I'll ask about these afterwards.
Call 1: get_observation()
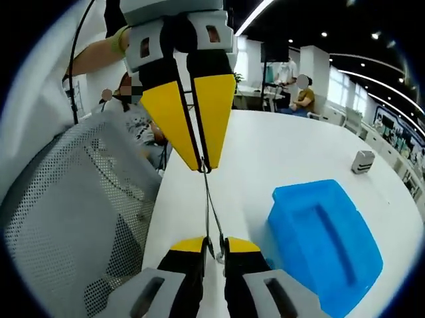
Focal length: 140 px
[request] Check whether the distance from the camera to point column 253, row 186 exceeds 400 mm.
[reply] No
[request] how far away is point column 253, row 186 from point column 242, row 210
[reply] About 54 mm
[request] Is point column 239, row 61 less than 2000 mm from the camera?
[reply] No
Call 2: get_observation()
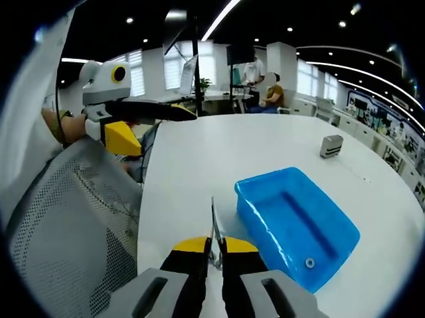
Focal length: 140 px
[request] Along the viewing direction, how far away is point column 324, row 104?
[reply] About 1838 mm
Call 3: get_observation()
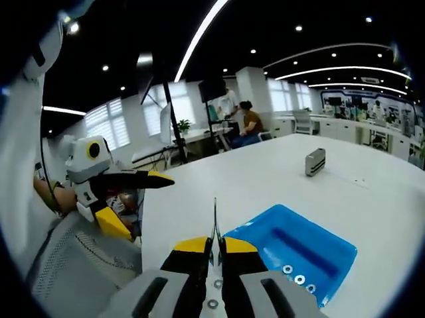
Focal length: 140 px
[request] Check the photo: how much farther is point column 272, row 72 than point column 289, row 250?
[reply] About 3817 mm
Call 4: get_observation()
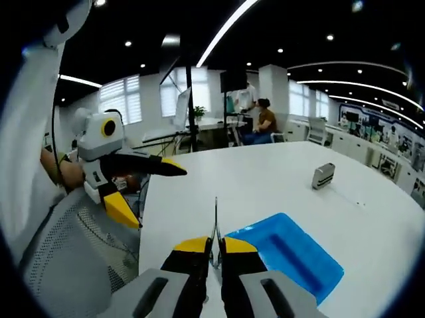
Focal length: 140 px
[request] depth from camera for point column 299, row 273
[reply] About 147 mm
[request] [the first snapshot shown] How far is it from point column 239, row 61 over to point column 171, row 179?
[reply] About 4319 mm
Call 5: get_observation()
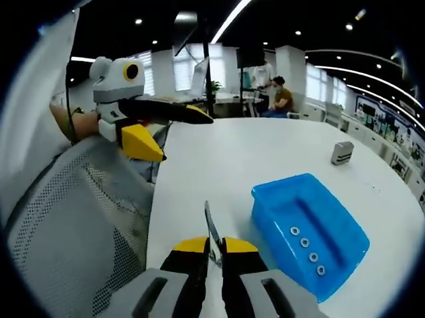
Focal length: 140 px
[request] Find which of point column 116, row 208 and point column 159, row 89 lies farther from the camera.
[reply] Point column 159, row 89
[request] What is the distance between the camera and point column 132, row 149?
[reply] About 115 mm
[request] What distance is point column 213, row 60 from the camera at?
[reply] About 3215 mm
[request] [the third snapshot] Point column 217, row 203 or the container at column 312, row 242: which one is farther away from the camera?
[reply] Point column 217, row 203
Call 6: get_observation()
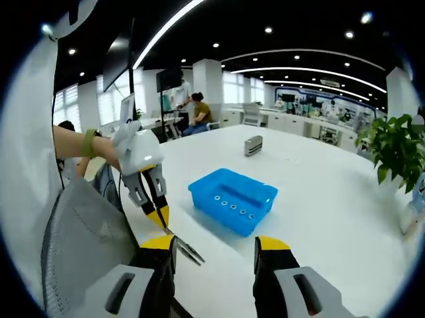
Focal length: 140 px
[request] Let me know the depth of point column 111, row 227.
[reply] About 212 mm
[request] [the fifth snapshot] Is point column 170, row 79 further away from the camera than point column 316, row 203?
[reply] Yes
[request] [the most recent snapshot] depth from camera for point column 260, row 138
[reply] About 598 mm
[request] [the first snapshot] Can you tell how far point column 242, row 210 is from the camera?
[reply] About 187 mm
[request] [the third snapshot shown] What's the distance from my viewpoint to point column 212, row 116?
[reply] About 1864 mm
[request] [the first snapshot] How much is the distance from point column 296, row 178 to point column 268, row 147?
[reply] About 124 mm
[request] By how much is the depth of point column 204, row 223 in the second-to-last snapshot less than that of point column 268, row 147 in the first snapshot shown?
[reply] 141 mm
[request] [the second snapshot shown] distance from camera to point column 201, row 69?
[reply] About 3317 mm
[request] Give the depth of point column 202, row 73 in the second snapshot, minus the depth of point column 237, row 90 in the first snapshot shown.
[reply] 1526 mm
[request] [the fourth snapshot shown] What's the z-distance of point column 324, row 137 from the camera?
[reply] About 2005 mm
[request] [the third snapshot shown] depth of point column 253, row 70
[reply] About 3018 mm
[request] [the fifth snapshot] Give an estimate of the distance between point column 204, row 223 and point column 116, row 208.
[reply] About 135 mm
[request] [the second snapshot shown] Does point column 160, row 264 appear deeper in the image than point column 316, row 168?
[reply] No
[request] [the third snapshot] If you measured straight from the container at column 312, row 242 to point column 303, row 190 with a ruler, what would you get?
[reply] About 197 mm
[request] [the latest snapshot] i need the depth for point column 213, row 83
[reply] About 3456 mm
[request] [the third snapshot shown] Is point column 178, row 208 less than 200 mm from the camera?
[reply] No
